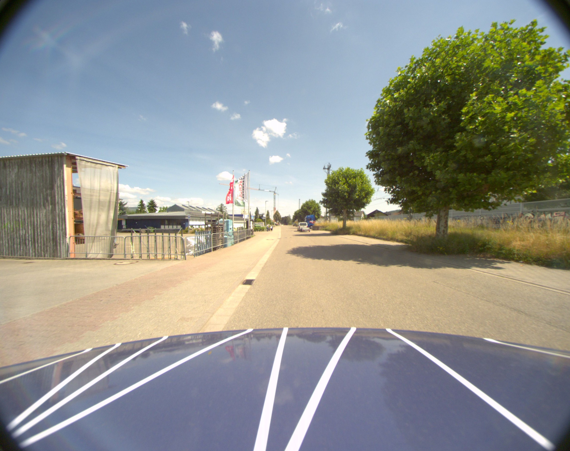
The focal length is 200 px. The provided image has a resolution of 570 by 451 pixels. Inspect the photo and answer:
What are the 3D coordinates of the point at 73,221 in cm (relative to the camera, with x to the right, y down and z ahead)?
(-1033, -29, 973)

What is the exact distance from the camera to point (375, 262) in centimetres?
871

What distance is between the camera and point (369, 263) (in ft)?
28.4

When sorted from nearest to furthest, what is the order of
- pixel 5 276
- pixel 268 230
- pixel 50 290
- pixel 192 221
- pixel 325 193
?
pixel 50 290, pixel 5 276, pixel 325 193, pixel 268 230, pixel 192 221

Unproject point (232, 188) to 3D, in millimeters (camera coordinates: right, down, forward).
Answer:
(-6590, -4767, 24452)

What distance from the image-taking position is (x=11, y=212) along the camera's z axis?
32.1ft

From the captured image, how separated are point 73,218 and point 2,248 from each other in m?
4.03

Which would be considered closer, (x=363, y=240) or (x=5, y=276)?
(x=5, y=276)

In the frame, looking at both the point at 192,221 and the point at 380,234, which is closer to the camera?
the point at 380,234

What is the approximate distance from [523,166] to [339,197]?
1876 centimetres

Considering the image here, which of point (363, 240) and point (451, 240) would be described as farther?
point (363, 240)

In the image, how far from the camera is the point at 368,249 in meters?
12.8

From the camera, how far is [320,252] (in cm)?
1178

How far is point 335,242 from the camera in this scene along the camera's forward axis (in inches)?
703

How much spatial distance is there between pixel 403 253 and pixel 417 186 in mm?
3659

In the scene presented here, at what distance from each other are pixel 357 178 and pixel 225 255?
19.6 meters

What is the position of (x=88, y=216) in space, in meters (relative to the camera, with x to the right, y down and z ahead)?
(-9.72, -0.55, 9.83)

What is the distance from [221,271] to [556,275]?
10452 mm

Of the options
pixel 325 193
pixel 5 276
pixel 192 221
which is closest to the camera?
pixel 5 276

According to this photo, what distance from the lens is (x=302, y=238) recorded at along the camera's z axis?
22.6 metres

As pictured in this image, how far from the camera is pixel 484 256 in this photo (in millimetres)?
8326

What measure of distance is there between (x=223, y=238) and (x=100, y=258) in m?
6.77

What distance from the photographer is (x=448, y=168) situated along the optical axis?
24.2ft
